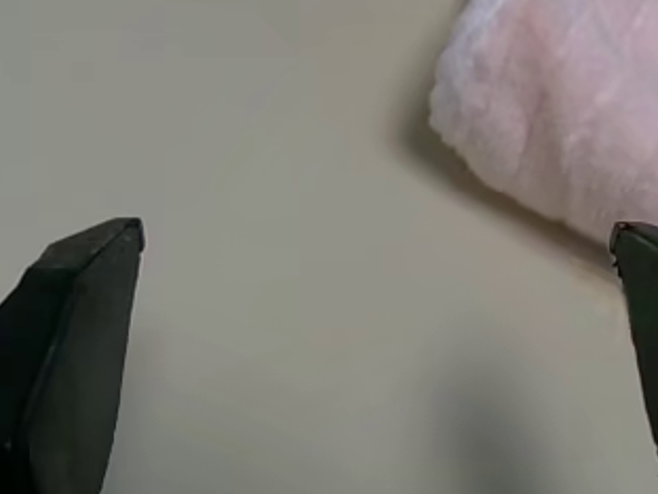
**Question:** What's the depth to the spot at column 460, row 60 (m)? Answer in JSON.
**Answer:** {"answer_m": 0.180}

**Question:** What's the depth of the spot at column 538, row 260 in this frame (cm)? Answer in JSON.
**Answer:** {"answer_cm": 18.5}

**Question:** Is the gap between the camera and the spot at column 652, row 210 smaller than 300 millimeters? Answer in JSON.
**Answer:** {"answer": true}

